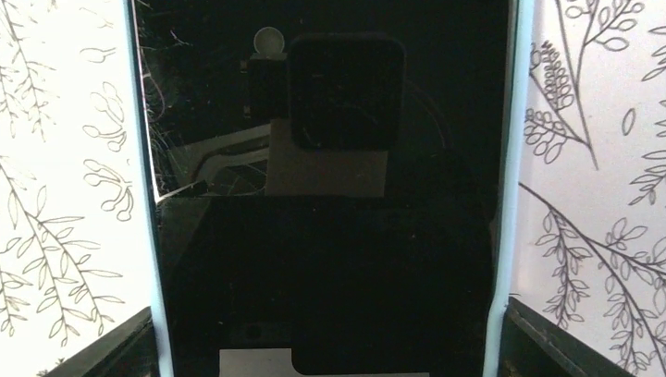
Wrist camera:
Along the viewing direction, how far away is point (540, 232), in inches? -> Approximately 3.7 in.
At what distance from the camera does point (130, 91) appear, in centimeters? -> Approximately 8.3 cm.
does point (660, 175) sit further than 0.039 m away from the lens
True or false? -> True.
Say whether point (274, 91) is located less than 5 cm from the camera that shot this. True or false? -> False.
